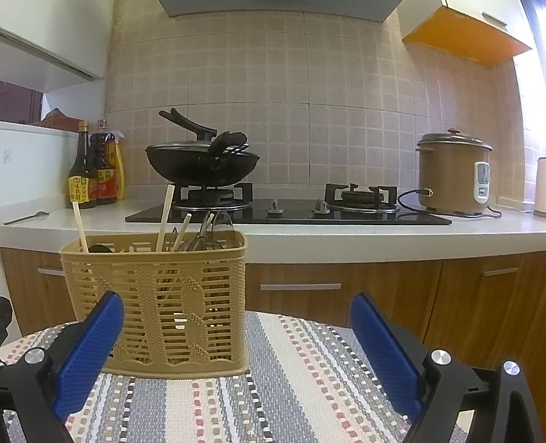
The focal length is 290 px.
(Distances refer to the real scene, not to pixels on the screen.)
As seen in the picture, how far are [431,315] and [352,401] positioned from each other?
409mm

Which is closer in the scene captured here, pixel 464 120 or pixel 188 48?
pixel 188 48

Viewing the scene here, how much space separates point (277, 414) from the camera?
0.226 metres

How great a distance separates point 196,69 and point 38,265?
872 millimetres

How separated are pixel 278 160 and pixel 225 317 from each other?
2.770ft

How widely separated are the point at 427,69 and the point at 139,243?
129.0cm

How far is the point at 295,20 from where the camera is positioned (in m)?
0.954

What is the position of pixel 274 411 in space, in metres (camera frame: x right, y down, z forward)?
(0.006, 0.177, 0.229)

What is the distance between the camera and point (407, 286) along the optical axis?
52.6cm

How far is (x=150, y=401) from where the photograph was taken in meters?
0.227

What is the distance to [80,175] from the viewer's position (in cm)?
72.8

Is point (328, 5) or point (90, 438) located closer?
point (90, 438)

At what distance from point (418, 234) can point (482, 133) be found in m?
1.028

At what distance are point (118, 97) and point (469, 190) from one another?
129.9cm

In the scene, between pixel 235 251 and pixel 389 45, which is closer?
pixel 235 251

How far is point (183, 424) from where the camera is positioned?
0.671 feet

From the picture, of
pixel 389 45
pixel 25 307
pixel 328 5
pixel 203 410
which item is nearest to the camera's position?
pixel 203 410

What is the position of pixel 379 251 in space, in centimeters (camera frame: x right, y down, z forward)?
(19.0, 5.4, 49.1)

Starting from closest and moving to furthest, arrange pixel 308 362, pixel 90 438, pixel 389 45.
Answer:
pixel 90 438, pixel 308 362, pixel 389 45

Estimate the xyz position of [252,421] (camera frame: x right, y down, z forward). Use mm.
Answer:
(-13, 180, 217)

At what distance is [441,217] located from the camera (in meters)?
0.643

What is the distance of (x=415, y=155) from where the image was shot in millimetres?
1072

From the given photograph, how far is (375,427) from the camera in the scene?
0.658ft
